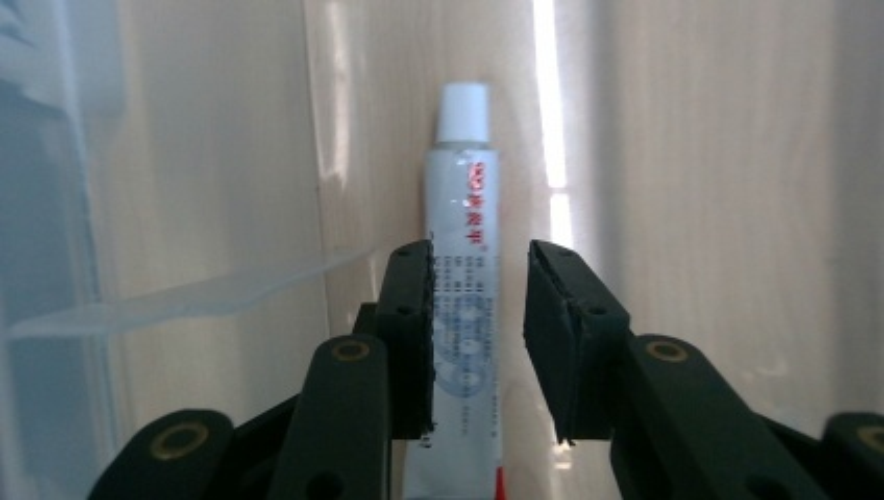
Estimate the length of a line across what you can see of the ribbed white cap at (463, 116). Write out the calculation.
Real size ~ 1.3 cm
Opposite edges: (462, 139), (465, 81)
Size in the image = sqrt((465 - 462)**2 + (139 - 81)**2) = 58 px
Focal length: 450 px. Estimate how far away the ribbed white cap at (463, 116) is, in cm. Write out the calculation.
Depth = focal length * real size / size in the image = 450 * 1.3 / 58 = 10.1 cm
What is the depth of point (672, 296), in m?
0.14
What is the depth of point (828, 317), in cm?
14.2
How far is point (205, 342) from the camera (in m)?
0.15
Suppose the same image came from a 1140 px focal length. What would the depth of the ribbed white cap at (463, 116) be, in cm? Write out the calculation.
Depth = focal length * real size / size in the image = 1140 * 1.3 / 58 = 25.6 cm
